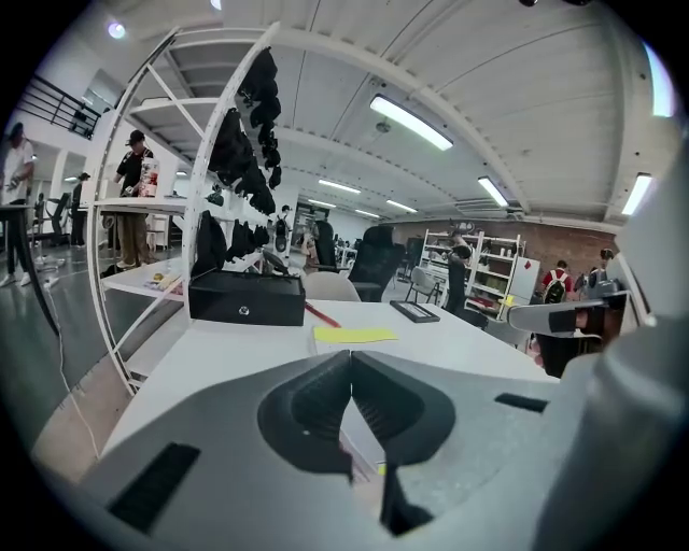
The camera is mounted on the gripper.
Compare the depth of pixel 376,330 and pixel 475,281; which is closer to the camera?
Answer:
pixel 376,330
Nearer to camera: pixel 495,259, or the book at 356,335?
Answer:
book at 356,335
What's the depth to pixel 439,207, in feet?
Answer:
14.4
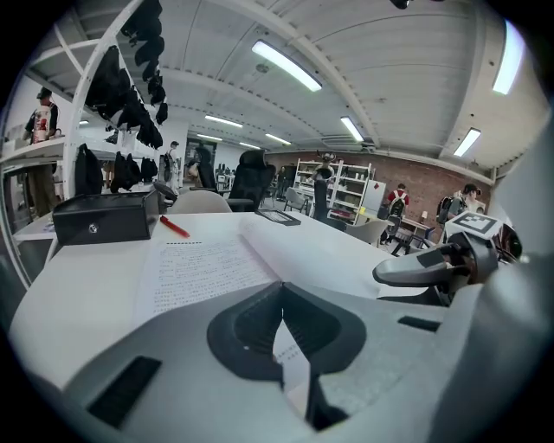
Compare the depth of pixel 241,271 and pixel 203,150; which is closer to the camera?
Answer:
pixel 241,271
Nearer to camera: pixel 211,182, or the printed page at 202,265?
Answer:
printed page at 202,265
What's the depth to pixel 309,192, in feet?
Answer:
9.1
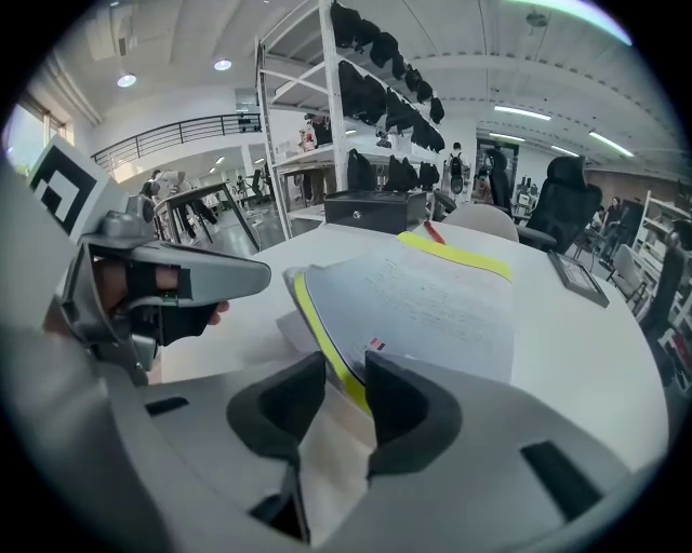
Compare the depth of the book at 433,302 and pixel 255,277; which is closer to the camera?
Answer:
pixel 255,277
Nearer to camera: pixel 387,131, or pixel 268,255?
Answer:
pixel 268,255
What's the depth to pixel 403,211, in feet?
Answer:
1.0
